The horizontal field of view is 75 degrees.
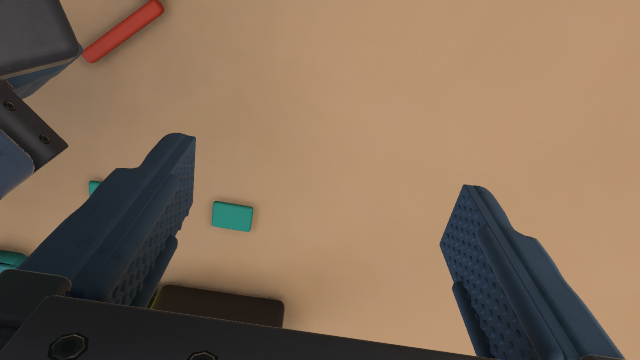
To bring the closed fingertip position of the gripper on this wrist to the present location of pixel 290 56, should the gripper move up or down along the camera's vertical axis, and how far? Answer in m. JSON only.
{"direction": "up", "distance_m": 0.108}

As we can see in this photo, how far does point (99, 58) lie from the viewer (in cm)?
34.2

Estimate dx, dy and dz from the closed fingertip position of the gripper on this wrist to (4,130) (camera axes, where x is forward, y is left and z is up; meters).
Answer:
(0.013, 0.128, 0.025)

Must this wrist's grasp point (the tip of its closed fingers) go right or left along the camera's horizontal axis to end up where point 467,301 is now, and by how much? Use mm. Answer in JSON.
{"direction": "right", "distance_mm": 43}

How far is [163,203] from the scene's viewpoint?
0.109 meters

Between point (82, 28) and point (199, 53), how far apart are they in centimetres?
9.5

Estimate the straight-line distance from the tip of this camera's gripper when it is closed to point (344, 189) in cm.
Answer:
25.5

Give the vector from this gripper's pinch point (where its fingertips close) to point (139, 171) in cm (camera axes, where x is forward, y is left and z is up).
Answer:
(-3.9, 5.2, 0.7)

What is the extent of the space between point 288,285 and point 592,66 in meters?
0.357

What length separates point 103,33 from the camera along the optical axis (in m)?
0.341

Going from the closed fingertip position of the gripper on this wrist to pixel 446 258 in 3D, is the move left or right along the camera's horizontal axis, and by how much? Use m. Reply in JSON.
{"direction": "right", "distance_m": 0.044}

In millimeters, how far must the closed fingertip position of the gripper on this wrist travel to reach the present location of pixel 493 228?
58

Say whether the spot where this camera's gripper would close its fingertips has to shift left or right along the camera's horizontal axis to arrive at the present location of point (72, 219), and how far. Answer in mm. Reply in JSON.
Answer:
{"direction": "left", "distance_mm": 57}

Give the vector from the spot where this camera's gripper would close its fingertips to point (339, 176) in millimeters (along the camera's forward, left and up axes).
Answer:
(247, -17, 8)

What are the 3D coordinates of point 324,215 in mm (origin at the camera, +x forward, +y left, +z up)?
(422, -5, -36)

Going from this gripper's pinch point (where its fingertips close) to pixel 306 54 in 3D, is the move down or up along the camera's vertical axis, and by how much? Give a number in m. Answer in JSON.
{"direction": "up", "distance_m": 0.109}

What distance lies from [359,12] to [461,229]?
239mm

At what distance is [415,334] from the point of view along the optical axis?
501 millimetres

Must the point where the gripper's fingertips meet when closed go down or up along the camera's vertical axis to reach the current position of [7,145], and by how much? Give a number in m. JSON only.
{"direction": "up", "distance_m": 0.018}

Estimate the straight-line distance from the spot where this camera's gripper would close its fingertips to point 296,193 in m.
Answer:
0.258
